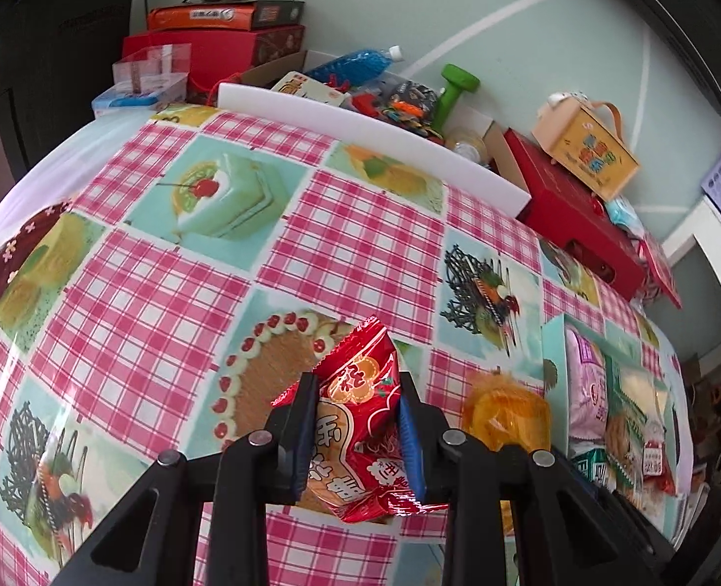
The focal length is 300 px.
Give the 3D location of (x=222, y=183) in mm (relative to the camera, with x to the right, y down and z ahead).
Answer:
(-110, -88, 214)

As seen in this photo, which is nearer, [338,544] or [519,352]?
[338,544]

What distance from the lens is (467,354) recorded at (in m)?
0.207

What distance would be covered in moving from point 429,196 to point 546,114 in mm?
442

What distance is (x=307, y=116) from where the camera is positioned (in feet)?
0.974

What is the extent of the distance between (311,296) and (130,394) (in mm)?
127

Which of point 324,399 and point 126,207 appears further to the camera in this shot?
point 126,207

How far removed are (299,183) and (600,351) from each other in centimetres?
31.1

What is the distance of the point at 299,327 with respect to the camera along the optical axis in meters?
0.178

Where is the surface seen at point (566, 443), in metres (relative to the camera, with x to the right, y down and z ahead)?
(0.143, 0.101, 0.154)

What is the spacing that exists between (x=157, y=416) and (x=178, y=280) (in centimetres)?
8.6

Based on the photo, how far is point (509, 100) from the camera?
0.467 metres

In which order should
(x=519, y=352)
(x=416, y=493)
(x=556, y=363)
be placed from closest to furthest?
1. (x=416, y=493)
2. (x=556, y=363)
3. (x=519, y=352)

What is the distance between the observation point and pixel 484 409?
6.12 inches

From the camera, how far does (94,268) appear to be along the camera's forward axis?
0.149 m

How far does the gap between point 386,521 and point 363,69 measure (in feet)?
1.961

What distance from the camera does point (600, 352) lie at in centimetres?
20.8

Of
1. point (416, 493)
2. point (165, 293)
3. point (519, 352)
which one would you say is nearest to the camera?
point (416, 493)

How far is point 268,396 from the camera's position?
0.150 m

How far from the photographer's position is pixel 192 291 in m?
0.167

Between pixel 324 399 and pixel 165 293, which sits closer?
pixel 324 399

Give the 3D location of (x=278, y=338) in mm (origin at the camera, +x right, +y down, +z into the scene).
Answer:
(-47, 26, 170)

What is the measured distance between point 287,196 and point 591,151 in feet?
1.845
